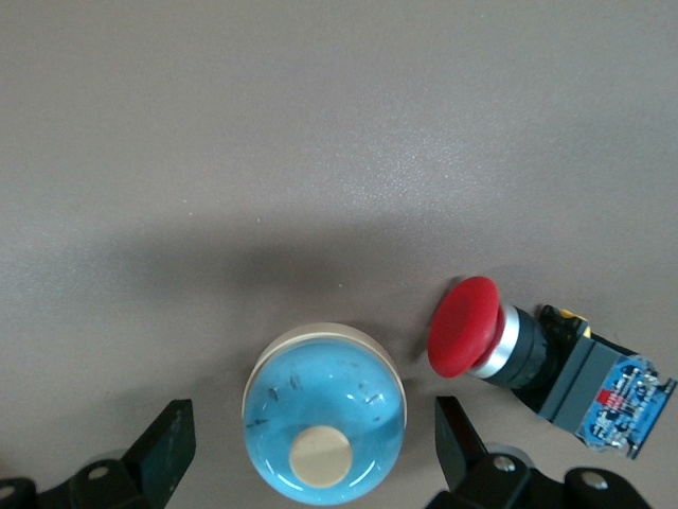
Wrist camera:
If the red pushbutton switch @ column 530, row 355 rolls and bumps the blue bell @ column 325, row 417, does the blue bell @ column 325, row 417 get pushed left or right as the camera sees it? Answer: left
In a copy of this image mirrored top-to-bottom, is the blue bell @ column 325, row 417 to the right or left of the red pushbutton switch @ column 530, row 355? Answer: left
